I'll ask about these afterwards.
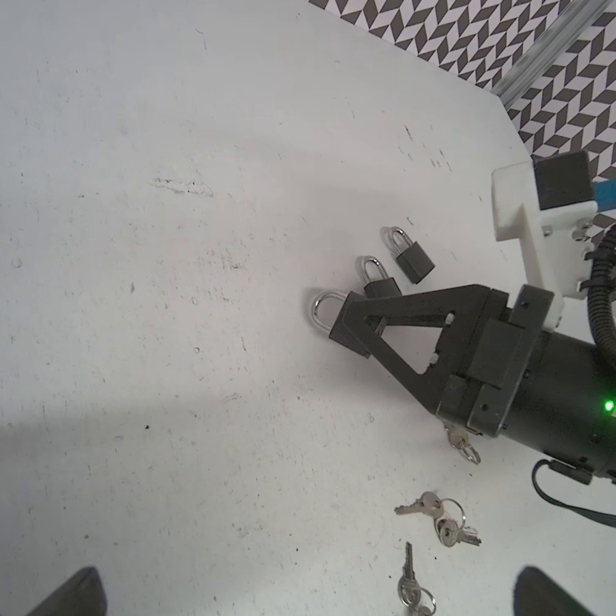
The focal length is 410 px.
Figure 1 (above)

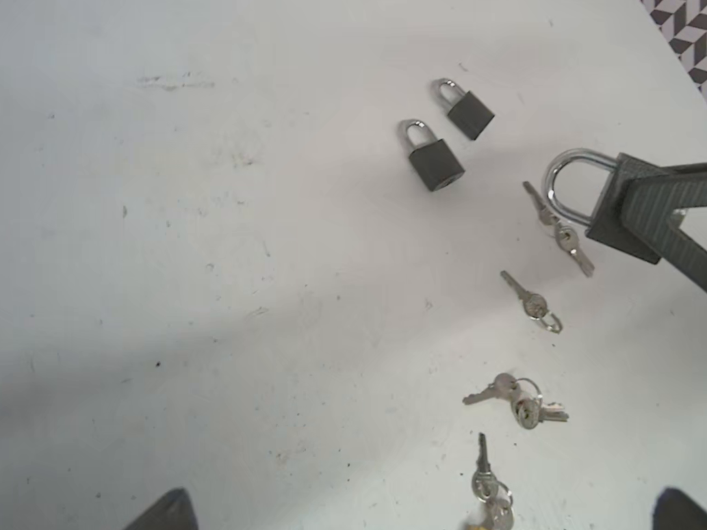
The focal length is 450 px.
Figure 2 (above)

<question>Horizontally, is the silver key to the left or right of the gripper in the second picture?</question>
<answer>right</answer>
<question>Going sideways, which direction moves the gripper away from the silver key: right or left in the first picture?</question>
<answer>left</answer>
